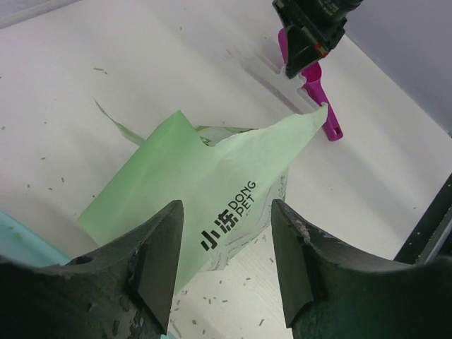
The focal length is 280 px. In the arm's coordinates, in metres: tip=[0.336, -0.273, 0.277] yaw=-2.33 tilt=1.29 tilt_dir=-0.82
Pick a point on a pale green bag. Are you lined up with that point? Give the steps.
Pale green bag: pixel (212, 183)
Going straight down, the gripper lands at: (212, 222)
Gap right in the picture ≈ -0.001 m
Gap up in the picture ≈ 0.030 m
Picture right, in the arm's axes = (cos(yaw), sin(yaw)) = (cos(-2.33), sin(-2.33)) = (-0.688, -0.725)
Picture up, in the arm's axes = (-sin(yaw), cos(yaw)) = (0.725, -0.688)
Move = gap right × picture right + gap up × picture up = -0.001 × (-0.688, -0.725) + 0.030 × (0.725, -0.688) = (0.022, -0.020) m
Target = tip + move = (0.336, -0.273) + (0.022, -0.020) = (0.358, -0.293) m
Length of the move = √(0.022² + (-0.020)²) = 0.030 m
Lined up (within 0.02 m)? 0.030 ≥ 0.02, so no
